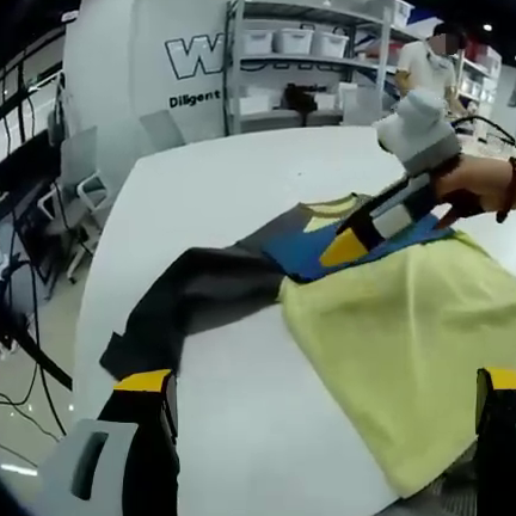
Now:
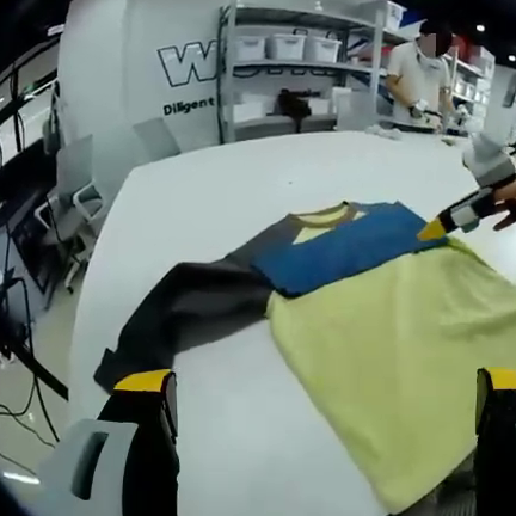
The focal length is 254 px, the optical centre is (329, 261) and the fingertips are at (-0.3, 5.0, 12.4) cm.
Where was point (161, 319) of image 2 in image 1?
[174, 302]
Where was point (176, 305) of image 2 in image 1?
[188, 288]
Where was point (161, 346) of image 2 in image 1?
[173, 329]
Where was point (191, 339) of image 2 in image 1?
[203, 323]
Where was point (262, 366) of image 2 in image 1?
[274, 350]
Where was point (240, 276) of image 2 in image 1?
[251, 262]
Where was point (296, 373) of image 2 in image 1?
[309, 357]
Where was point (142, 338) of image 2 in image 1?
[153, 320]
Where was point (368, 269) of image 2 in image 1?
[377, 258]
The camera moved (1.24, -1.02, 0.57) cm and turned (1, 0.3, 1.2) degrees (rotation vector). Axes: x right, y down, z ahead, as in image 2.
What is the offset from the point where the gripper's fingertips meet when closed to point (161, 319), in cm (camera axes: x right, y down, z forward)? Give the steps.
Same point in image 1: (174, 302)
Lens distortion: too large to triangulate
Depth ≈ 24.3 cm
Right of the camera ≈ -19.5 cm
Down from the camera ≈ 6.8 cm
From the fingertips = (right, down, depth) - fingertips = (-19.5, 6.8, 24.3) - (-0.3, 5.0, 12.4) = (-19.2, 1.8, 11.9) cm
If I closed now, would that point be between the fingertips? no
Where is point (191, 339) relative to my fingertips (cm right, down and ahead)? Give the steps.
Same point in image 1: (203, 323)
Lens distortion: too large to triangulate
Depth ≈ 24.6 cm
Right of the camera ≈ -15.6 cm
Down from the camera ≈ 8.8 cm
From the fingertips = (right, down, depth) - fingertips = (-15.6, 8.8, 24.6) - (-0.3, 5.0, 12.4) = (-15.3, 3.8, 12.2) cm
If I closed now, would that point be between the fingertips? no
